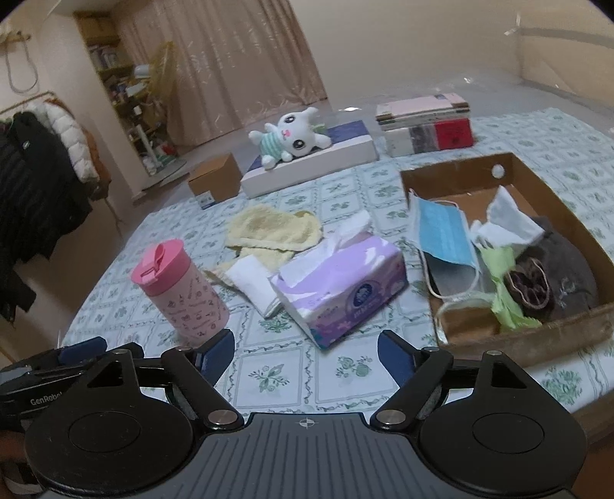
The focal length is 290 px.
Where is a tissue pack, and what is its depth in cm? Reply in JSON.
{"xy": [342, 284], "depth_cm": 28.6}
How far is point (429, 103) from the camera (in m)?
0.582
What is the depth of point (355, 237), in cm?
31.8
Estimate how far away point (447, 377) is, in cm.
7.9
